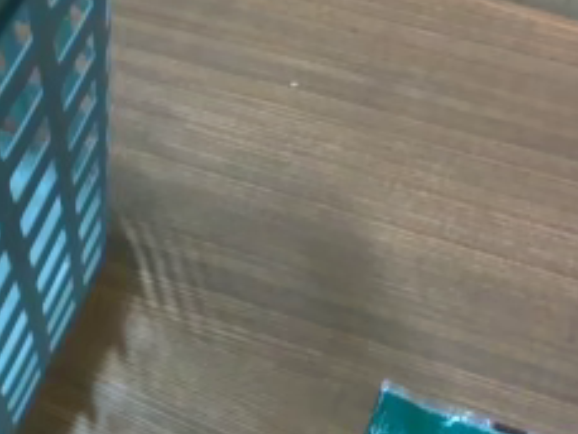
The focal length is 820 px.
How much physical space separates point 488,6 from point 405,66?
72 millimetres

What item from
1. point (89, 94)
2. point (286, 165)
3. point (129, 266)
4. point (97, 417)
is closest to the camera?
point (89, 94)

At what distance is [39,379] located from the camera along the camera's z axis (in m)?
0.365

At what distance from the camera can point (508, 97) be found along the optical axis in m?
0.507

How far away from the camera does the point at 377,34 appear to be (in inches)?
20.69

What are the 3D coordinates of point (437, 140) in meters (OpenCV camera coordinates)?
(0.080, -0.042, 0.488)

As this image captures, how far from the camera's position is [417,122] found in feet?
1.618

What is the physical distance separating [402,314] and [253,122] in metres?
0.141

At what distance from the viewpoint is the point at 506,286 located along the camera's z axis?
1.454 ft

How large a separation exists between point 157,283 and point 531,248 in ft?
0.639

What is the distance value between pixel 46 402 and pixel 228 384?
0.296 feet

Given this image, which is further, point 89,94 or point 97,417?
point 97,417

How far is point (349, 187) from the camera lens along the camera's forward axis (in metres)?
0.466

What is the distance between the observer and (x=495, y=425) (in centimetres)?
40.2

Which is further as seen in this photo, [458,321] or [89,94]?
[458,321]

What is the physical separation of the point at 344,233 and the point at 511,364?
4.12 inches

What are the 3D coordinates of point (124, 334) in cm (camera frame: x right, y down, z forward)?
(-8.4, 6.0, 40.9)

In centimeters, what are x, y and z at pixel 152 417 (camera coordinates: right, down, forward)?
(-6.6, 9.7, 38.8)

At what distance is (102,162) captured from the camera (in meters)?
0.335

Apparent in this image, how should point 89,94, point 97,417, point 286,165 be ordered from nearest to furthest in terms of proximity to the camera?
point 89,94 → point 97,417 → point 286,165

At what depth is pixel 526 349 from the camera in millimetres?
426

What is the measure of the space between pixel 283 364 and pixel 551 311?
0.448 feet
